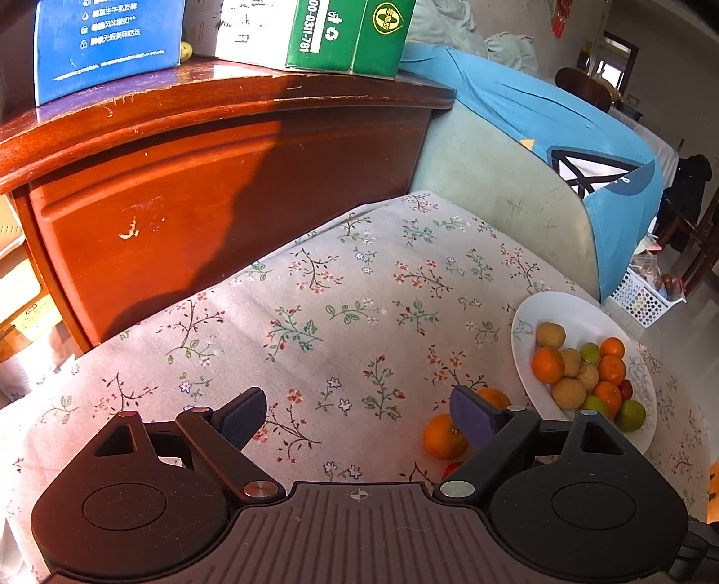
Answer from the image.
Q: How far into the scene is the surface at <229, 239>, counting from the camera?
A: 26.6 centimetres.
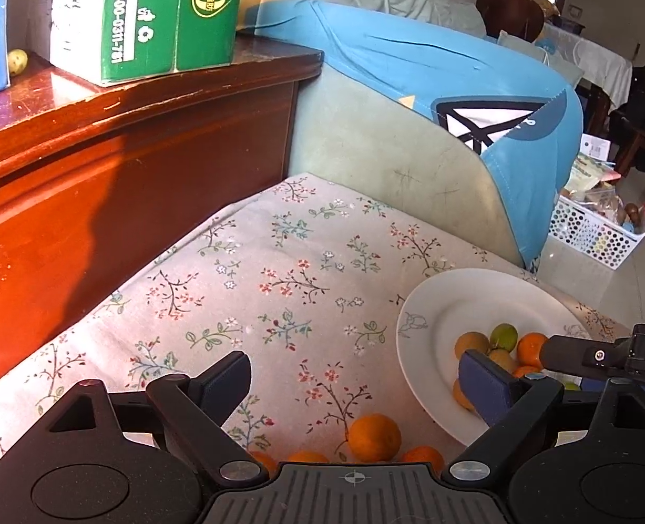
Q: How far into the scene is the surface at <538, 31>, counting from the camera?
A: 153.1 centimetres.
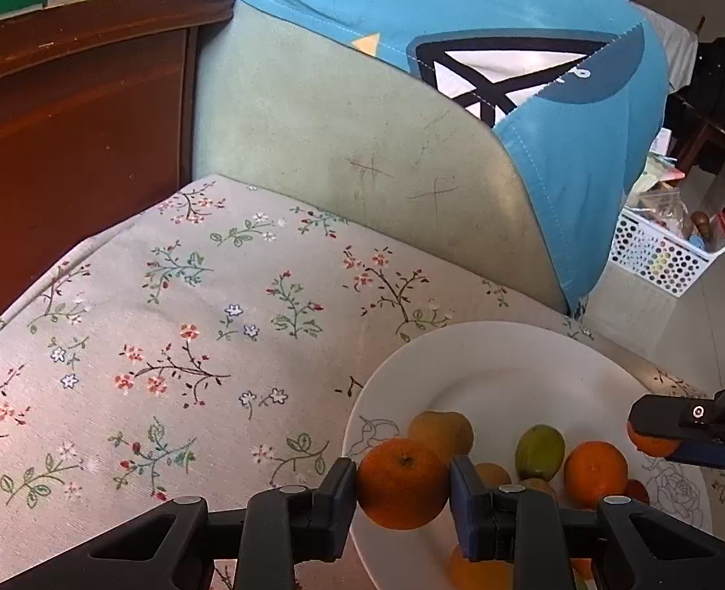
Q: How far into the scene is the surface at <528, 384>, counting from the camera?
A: 25.9 centimetres.
